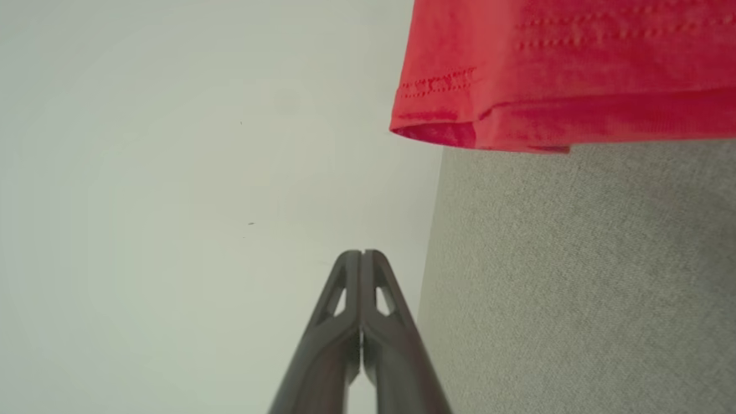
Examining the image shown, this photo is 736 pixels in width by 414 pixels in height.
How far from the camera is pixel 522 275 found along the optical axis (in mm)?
248

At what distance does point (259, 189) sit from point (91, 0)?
29.6 centimetres

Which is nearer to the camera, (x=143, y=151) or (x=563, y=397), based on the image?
(x=563, y=397)

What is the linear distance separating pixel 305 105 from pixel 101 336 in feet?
1.597

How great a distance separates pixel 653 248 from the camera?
0.151m

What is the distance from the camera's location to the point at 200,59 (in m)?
0.519

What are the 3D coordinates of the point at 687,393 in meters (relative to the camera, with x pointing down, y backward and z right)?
(0.065, -0.136, 0.112)

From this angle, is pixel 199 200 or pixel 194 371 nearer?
pixel 199 200

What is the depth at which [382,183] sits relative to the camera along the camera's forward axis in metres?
0.615

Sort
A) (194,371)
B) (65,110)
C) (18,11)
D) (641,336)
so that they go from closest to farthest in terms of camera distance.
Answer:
1. (641,336)
2. (18,11)
3. (65,110)
4. (194,371)

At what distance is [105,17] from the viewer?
18.80 inches

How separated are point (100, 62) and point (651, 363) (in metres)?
0.602

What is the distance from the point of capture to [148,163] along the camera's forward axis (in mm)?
564

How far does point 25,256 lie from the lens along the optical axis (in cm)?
59.1

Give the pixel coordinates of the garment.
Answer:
(636, 26)

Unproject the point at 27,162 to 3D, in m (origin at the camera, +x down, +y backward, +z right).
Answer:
(-0.060, -0.548, -0.457)

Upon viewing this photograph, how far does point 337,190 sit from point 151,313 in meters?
0.343

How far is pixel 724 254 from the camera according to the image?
124mm
